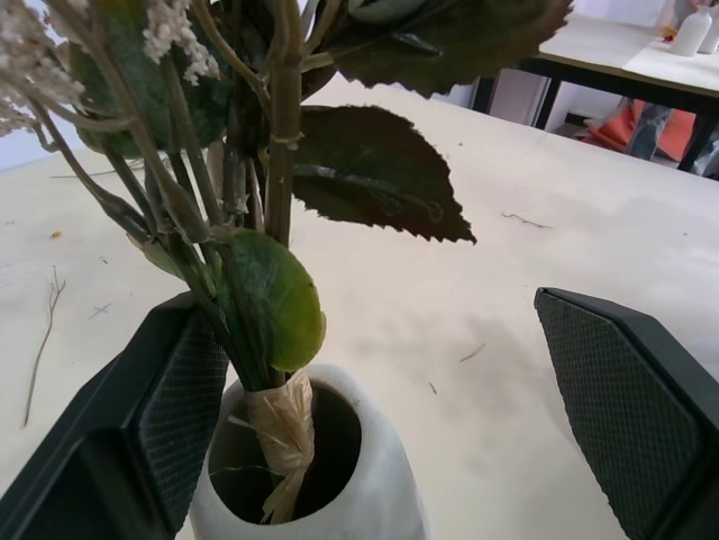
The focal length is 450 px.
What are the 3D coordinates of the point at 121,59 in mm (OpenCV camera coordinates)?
(-33, -30, 62)

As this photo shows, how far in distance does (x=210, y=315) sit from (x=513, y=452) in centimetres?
22.7

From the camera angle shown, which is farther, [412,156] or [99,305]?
[99,305]

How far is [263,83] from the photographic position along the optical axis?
2.91 inches

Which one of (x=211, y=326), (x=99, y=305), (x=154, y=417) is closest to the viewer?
(x=154, y=417)

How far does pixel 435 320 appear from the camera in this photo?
13.23 inches

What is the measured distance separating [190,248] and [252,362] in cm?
2.6

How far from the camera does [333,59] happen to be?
76 millimetres

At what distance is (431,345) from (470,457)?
0.281ft

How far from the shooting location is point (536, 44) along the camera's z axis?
76mm

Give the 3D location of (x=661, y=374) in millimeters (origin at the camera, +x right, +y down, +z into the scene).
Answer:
(45, 15, 64)

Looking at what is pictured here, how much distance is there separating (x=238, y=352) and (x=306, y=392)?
22 mm

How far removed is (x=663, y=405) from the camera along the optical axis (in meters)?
0.06

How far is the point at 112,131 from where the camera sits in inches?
2.72

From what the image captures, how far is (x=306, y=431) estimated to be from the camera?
10.0cm

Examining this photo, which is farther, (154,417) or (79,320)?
(79,320)

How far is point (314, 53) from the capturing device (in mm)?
76

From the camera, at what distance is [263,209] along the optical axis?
0.08 metres

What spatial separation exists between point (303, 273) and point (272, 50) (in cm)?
3.9

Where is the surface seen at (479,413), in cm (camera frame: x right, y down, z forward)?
(7.6, 8.8, 27.1)

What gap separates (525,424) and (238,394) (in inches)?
8.76

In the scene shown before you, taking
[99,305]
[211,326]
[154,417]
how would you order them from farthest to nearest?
[99,305]
[211,326]
[154,417]
